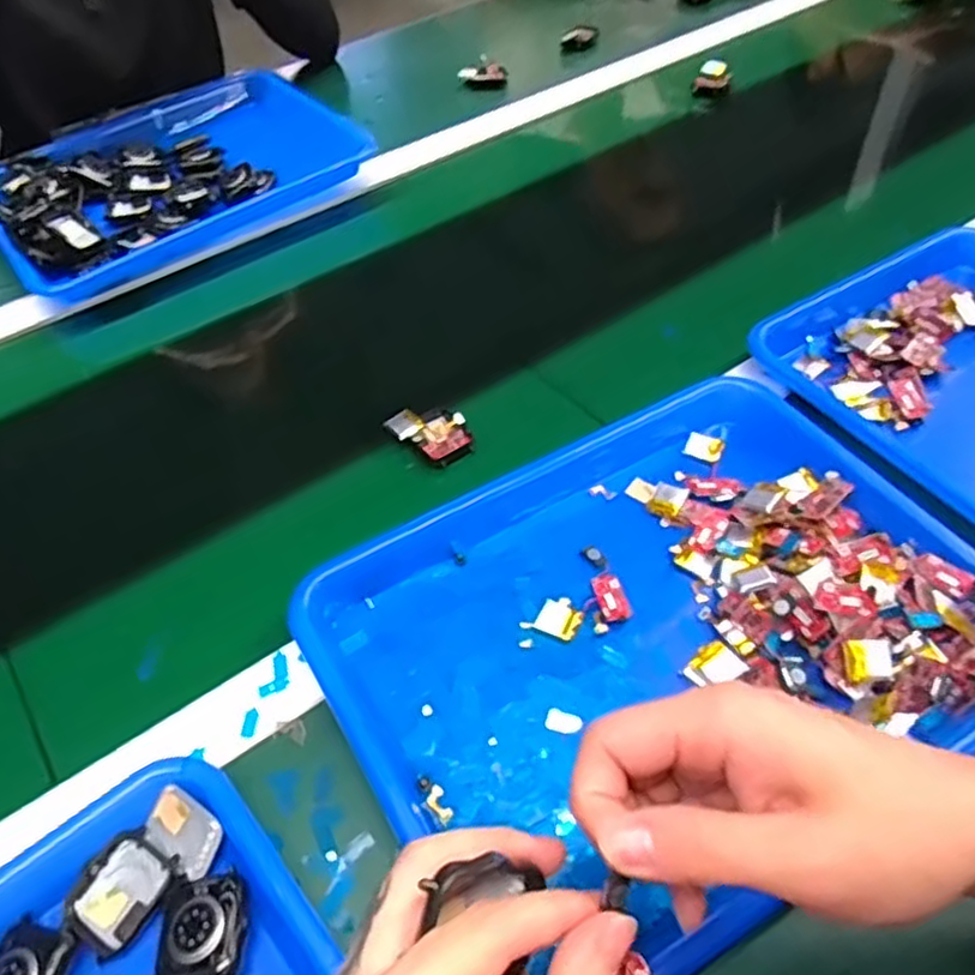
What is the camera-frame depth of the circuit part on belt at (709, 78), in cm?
87.9
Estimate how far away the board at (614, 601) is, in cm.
43.9
